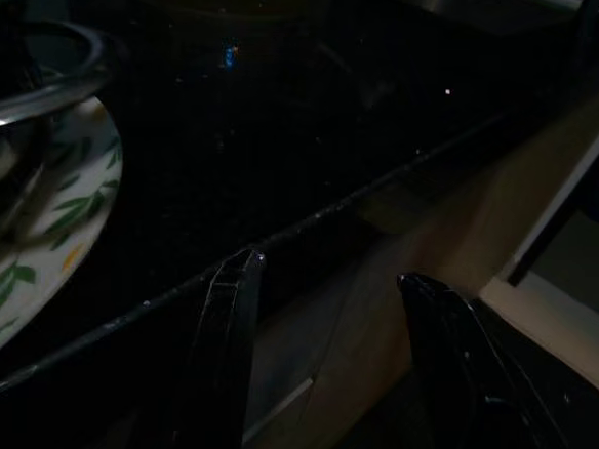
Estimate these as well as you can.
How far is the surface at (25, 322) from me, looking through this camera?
About 4.3 inches from the camera.

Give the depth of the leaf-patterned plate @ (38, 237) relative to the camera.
Approximately 5.0 inches.

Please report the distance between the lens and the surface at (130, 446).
The depth is 2.5 inches.

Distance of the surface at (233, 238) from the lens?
That's 5.8 inches.

